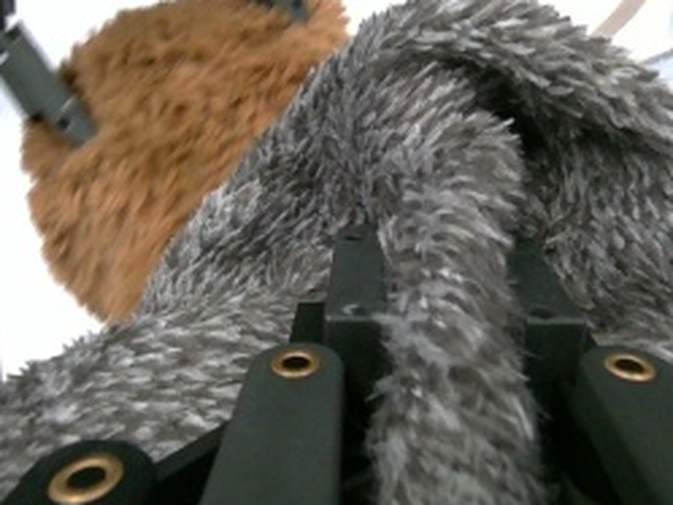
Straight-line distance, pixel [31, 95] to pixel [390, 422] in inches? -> 5.8 in
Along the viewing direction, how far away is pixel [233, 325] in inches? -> 3.9 in
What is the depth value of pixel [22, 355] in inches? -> 9.5 in
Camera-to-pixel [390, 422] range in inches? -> 2.8 in
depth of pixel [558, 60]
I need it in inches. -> 3.3 in
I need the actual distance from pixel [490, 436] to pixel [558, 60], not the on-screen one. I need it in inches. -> 2.2 in
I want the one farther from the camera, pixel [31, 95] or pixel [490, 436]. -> pixel [31, 95]
